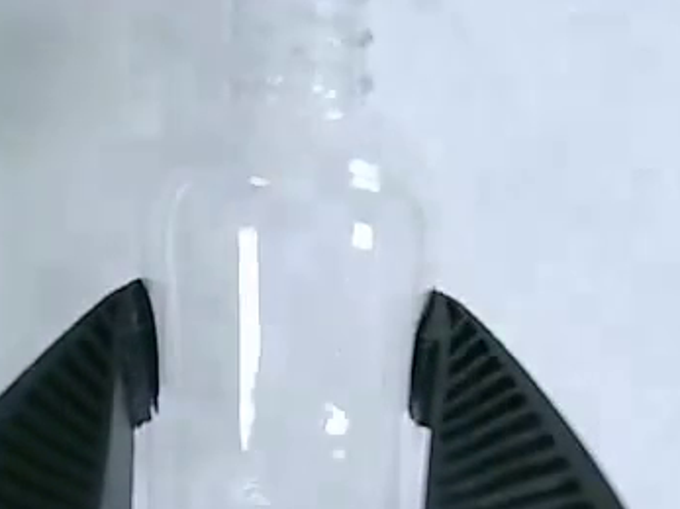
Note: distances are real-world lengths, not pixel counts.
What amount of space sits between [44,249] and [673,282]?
0.15 m

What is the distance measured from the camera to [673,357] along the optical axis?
0.22 m

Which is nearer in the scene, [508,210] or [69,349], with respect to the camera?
[69,349]

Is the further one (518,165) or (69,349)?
(518,165)

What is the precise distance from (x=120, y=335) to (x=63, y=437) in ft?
0.07

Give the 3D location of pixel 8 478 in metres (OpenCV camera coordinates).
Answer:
(-0.036, 0.024, 0.096)

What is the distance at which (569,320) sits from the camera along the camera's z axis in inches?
8.24

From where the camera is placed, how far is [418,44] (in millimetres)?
178

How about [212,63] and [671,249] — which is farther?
[671,249]

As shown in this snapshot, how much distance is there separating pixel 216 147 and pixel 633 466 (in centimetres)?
13.8

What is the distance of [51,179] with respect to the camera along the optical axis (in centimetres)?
15.9

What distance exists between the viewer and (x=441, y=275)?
0.19 meters

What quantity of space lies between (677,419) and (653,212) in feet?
0.19

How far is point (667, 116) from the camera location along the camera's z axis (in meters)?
0.20

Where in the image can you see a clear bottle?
(289,251)

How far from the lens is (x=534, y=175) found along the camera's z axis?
196 millimetres

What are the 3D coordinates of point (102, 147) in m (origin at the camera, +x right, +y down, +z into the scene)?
(-0.044, -0.020, 0.160)

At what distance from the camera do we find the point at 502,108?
7.43 inches
